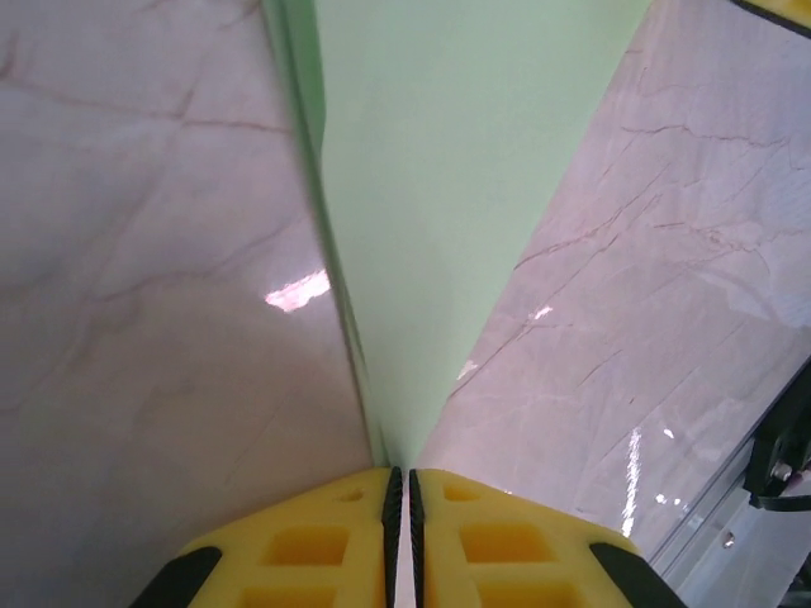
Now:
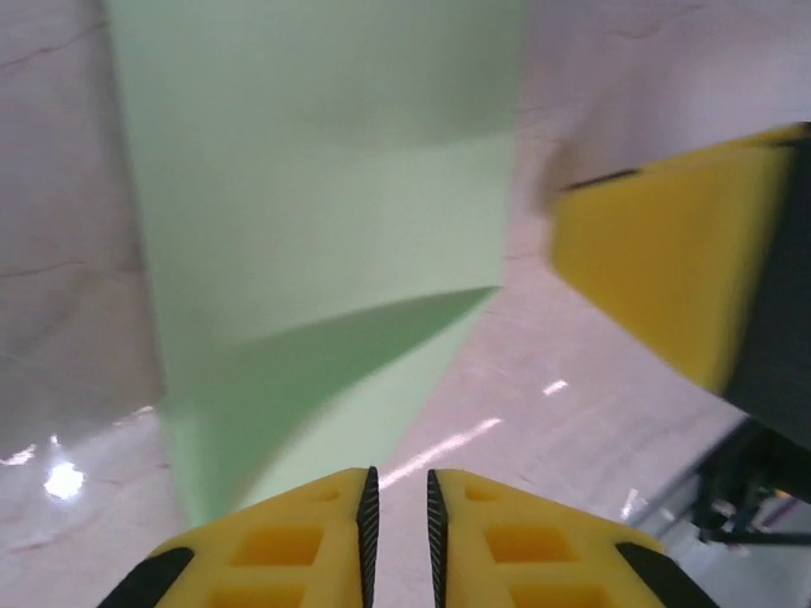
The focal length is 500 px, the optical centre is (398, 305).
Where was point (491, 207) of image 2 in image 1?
[544, 171]
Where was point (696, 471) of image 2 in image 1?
[752, 437]
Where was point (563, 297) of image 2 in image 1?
[634, 282]
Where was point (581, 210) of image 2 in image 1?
moved
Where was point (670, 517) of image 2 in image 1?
[725, 490]
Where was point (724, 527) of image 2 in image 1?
[782, 494]
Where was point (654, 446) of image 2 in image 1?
[717, 425]
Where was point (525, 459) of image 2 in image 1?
[585, 489]
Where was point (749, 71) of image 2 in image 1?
out of view
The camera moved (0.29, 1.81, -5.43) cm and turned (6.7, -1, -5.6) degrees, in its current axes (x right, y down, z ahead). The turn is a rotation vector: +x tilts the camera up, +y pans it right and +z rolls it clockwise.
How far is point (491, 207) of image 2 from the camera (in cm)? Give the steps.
In image 1: (544, 171)
Lens distortion: small
With the camera's turn undone = (544, 171) rotated by (-6.7, 1, 5.6) degrees = (560, 246)
Disparity in x = 560 − 491 = 69 px
Pixels from centre = 560 − 398 = 162 px
Depth = (focal length × move right − pixels from centre × move ahead) / disparity = (500 × 0.29 − 162 × (-5.43)) / 69 = (145 − (-879.66)) / 69 = 1024.66 / 69 = 14.9 cm
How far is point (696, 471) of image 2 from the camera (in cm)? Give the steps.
In image 1: (752, 437)
Lens distortion: small
With the camera's turn undone = (752, 437) rotated by (-6.7, 1, 5.6) degrees = (763, 541)
Disparity in y = 541 − 471 = 70 px
Pixels from centre = 541 − 305 = 236 px
Depth = (focal length × move down − pixels from centre × move ahead) / disparity = (500 × 1.81 − 236 × (-5.43)) / 70 = (905 − (-1281.48)) / 70 = 2186.48 / 70 = 31.2 cm
